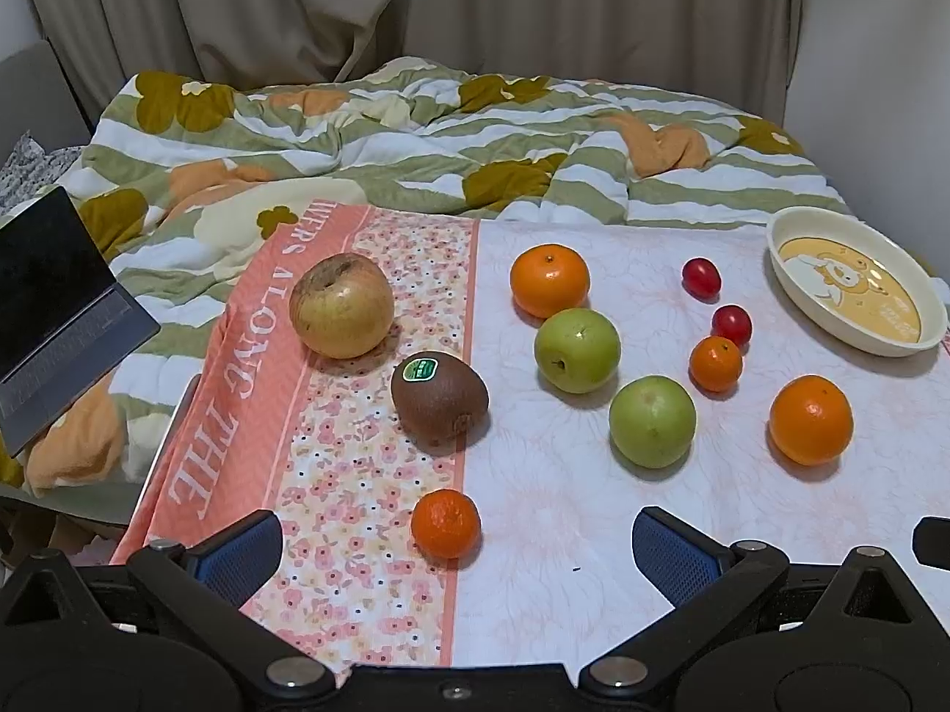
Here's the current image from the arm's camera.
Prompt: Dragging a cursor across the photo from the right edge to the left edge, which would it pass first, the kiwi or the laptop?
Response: the kiwi

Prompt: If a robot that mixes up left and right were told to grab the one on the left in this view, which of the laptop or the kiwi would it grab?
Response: the kiwi

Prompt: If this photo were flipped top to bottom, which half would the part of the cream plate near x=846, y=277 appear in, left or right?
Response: right

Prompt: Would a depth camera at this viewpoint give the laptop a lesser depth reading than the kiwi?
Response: no

